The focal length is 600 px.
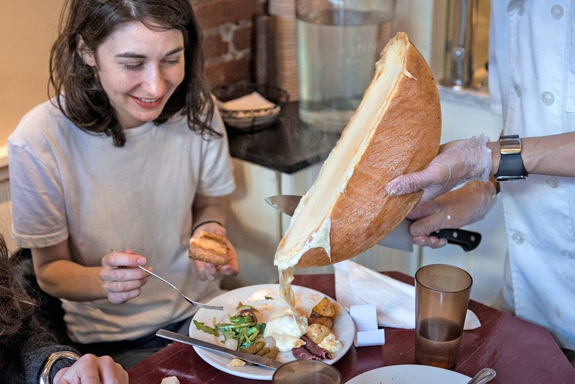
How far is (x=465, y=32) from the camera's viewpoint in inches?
84.3

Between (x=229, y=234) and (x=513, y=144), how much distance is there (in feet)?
3.95

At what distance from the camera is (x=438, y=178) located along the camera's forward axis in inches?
40.8

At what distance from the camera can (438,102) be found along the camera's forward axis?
103 cm

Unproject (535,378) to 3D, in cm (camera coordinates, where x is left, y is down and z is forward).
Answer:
(-43, 32, 103)

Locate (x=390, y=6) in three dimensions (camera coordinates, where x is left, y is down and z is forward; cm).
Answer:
(-35, -63, 207)

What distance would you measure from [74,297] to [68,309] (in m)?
0.15

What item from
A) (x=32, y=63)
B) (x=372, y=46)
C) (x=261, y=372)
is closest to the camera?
(x=261, y=372)

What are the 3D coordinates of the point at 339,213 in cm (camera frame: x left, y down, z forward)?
(-8, 4, 97)

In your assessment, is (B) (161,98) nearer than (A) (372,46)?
Yes

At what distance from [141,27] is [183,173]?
1.46 ft

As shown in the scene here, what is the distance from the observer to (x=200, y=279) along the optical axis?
1.52 metres

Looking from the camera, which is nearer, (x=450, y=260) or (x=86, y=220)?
(x=86, y=220)

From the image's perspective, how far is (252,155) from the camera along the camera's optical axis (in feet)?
6.19

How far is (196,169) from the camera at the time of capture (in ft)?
5.56

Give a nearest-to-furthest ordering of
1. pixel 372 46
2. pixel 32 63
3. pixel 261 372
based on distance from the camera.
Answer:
pixel 261 372, pixel 32 63, pixel 372 46

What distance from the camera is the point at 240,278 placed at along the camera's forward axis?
2166 mm

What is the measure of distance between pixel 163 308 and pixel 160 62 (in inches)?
25.4

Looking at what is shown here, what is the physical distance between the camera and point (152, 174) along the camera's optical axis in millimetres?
1594

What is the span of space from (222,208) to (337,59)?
667mm

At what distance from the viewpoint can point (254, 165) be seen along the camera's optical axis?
6.27 ft

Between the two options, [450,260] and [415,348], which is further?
[450,260]

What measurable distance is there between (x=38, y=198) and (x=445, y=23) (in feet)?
5.06
